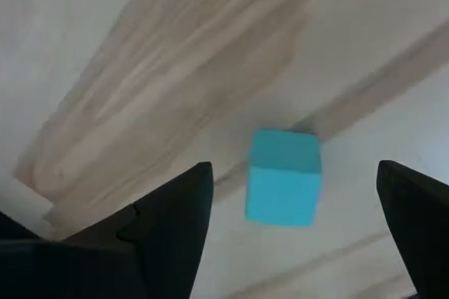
Before I do anything, I need to know how wide the blue block is. In m, please.
Answer:
0.030
